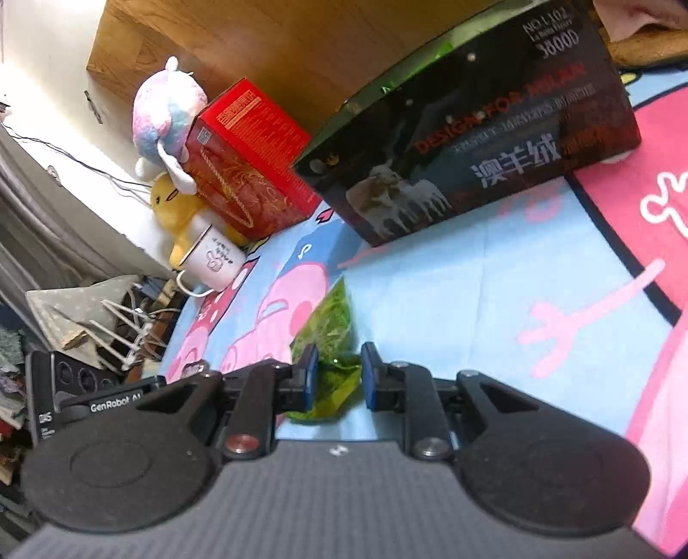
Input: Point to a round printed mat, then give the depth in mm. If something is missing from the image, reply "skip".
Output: skip
Input: Where in the image can you see a red patterned box? If something is missing from the image, reply "skip".
Output: column 245, row 172
Input: Distance from the spot at pixel column 597, row 293 to the spot at pixel column 555, row 167?
Output: I get 83 mm.
Input: Estimate how far from the lens the spot at pixel column 386, row 228 is.
Output: Close to 230 mm.
Input: Locate the white mug and estimate the distance from the camera (mm). If something is missing from the image, reply "skip".
Output: column 213, row 260, 493 mm
